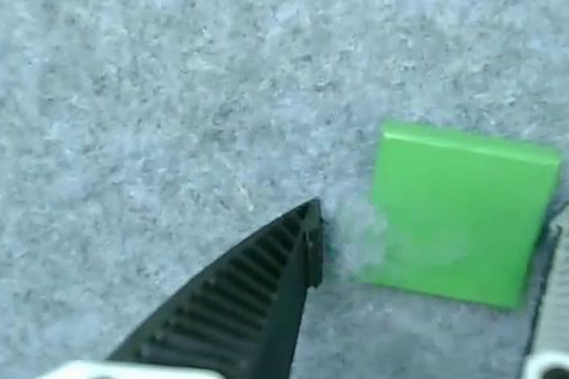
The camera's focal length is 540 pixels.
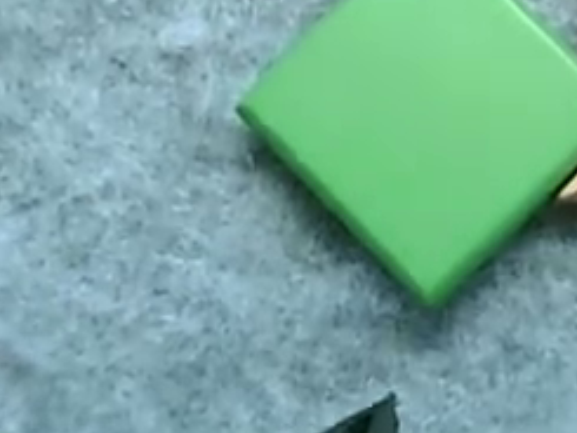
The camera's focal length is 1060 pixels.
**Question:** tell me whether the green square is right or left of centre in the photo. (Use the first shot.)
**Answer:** Right

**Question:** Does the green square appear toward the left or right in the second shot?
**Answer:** Right

